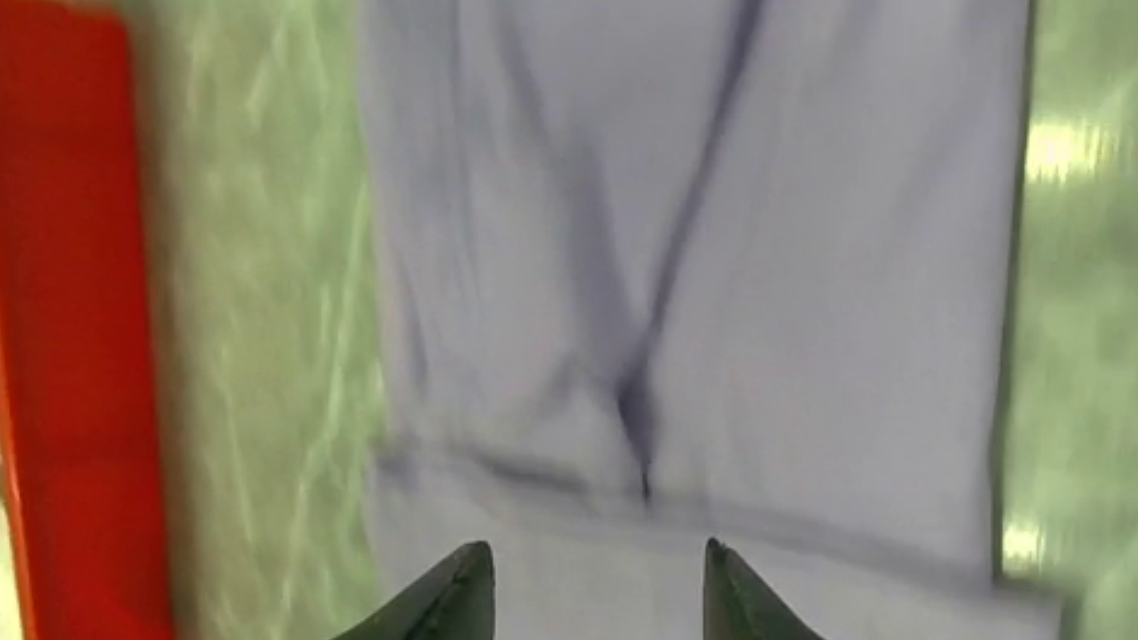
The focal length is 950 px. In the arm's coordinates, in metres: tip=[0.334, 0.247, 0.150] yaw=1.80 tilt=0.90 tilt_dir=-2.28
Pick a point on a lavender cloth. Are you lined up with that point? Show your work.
Lavender cloth: at (692, 126)
Going straight down, the gripper lands at: (914, 441)
Error right in the image ≈ -0.070 m
Error up in the image ≈ 0.086 m
Image right, in the arm's axes = (cos(yaw), sin(yaw)) = (cos(1.80), sin(1.80)) = (-0.227, 0.974)
Image up, in the arm's axes = (-sin(yaw), cos(yaw)) = (-0.974, -0.227)
Move = error right × image right + error up × image up = -0.070 × (-0.227, 0.974) + 0.086 × (-0.974, -0.227) = (-0.068, -0.088) m
Goal = tip + move = (0.334, 0.247) + (-0.068, -0.088) = (0.266, 0.159) m
Distance to move = √((-0.068)² + (-0.088)²) = 0.111 m
Lined up (within 0.02 m)? 0.111 ≥ 0.02, so no
